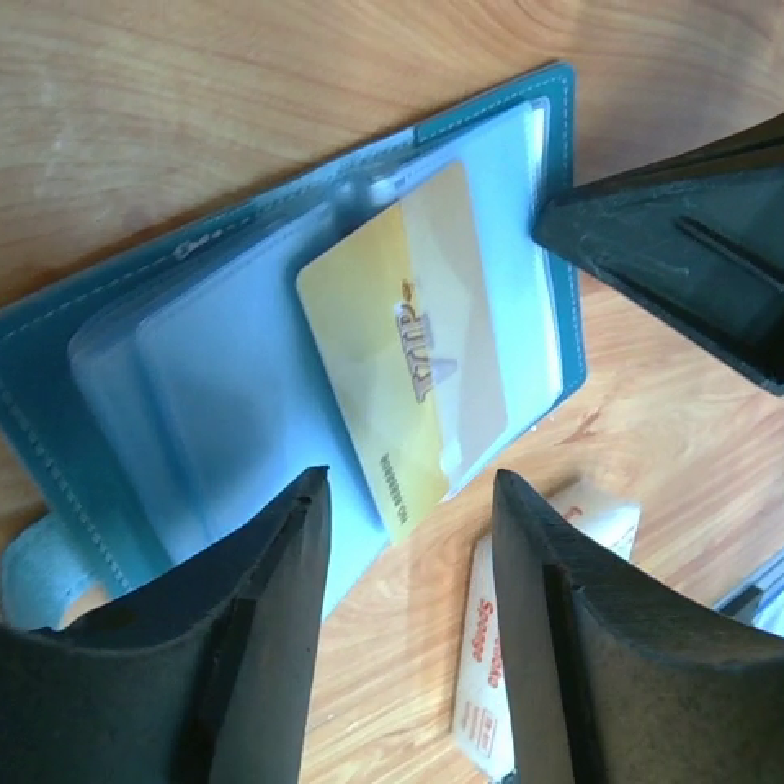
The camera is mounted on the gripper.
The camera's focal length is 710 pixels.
Input: If you covered the half of the photo that doesn't show the part of the light blue card holder @ x=237, y=396, which half would stay visible, left or right?
Output: Left
Input: After turning this image 90 degrees to the left, is the light blue card holder @ x=237, y=396 in the top or bottom half?
Output: Bottom
